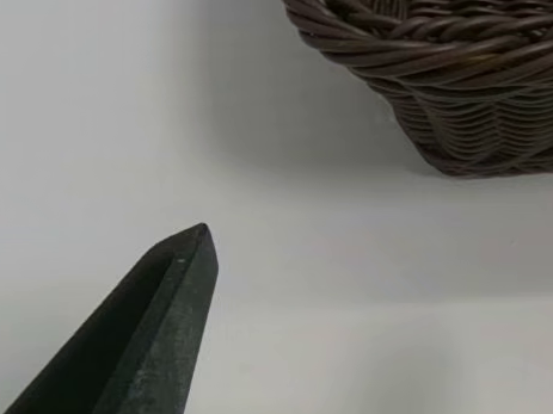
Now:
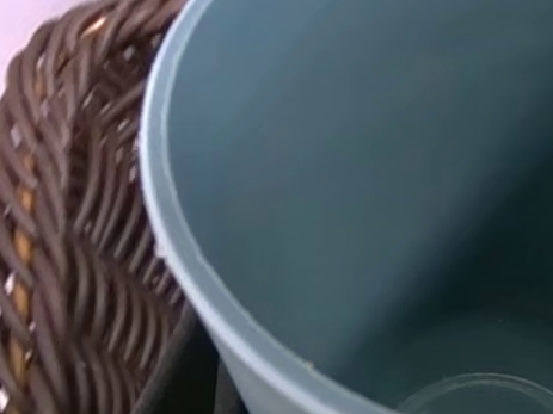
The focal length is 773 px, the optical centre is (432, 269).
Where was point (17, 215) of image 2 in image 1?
out of view
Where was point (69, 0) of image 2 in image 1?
out of view
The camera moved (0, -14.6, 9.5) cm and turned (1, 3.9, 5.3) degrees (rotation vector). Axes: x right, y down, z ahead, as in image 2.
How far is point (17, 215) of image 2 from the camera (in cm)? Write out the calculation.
Same point in image 1: out of view, so can't triangulate
Estimated depth ≈ 14.5 cm
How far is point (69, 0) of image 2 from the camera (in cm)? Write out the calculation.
Same point in image 1: out of view, so can't triangulate
Estimated depth ≈ 18.0 cm
